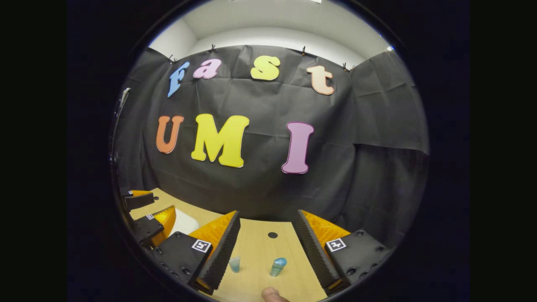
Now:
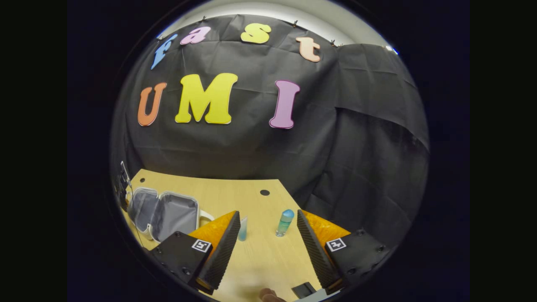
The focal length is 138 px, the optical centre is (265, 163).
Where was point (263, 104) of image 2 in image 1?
[275, 148]
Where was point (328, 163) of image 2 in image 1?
[346, 205]
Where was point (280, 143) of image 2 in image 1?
[293, 187]
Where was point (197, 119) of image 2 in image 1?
[211, 159]
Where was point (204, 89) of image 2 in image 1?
[218, 130]
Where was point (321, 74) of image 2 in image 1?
[336, 109]
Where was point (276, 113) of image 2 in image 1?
[288, 158]
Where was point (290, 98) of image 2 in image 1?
[304, 141]
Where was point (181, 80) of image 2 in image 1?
[196, 118]
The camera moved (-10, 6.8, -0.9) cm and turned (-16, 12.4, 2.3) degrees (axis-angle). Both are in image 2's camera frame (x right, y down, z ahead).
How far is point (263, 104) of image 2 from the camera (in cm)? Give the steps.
Match in image 1: (275, 148)
Lens distortion: too large to triangulate
Estimated depth ≈ 69.1 cm
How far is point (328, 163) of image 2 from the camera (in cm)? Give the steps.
Match in image 1: (346, 205)
Lens distortion: too large to triangulate
Estimated depth ≈ 100.0 cm
